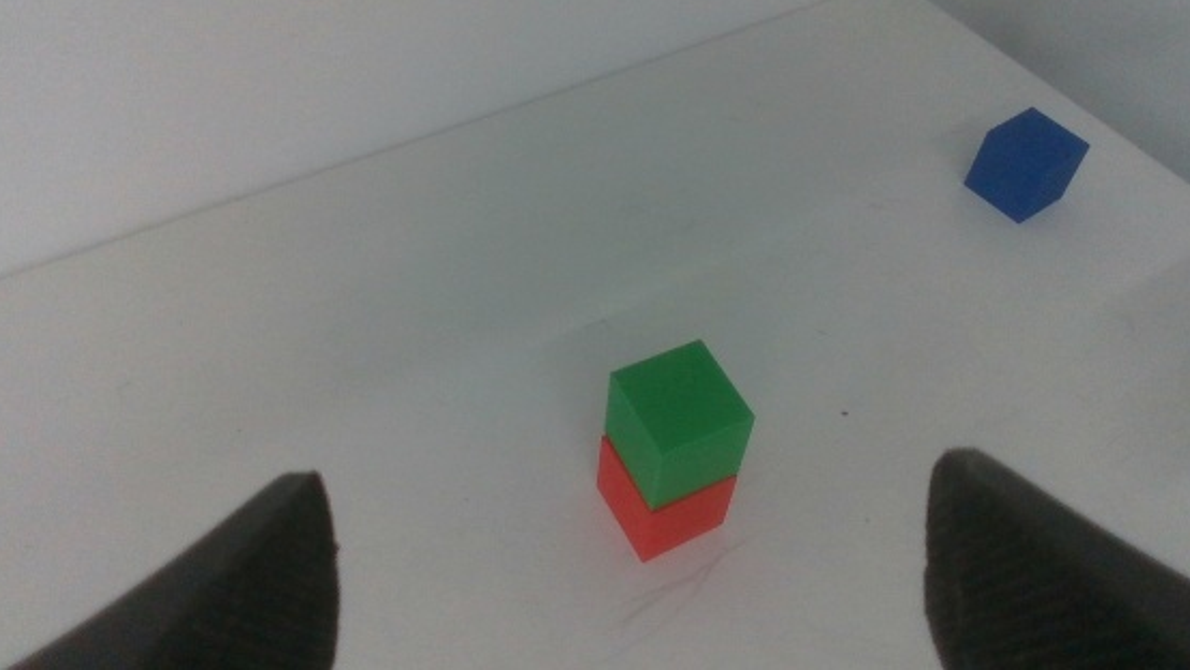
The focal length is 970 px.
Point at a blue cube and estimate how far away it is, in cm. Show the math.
Position in the image: (1029, 155)
Endpoints: (984, 137), (1065, 191)
Span in the image = √((1065 − 984)² + (191 − 137)²) = 97 px
Actual span ≈ 6.9 cm
Depth = focal length × actual span / span in the image = 970 × 6.9 / 97 = 69.0 cm
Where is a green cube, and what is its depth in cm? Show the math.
Position in the image: (681, 415)
Endpoints: (650, 358), (706, 484)
Span in the image = √((706 − 650)² + (484 − 358)²) = 138 px
Actual span ≈ 6.6 cm
Depth = focal length × actual span / span in the image = 970 × 6.6 / 138 = 46.4 cm
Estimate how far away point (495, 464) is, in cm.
55.2
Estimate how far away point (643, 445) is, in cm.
45.0
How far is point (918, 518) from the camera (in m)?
0.536
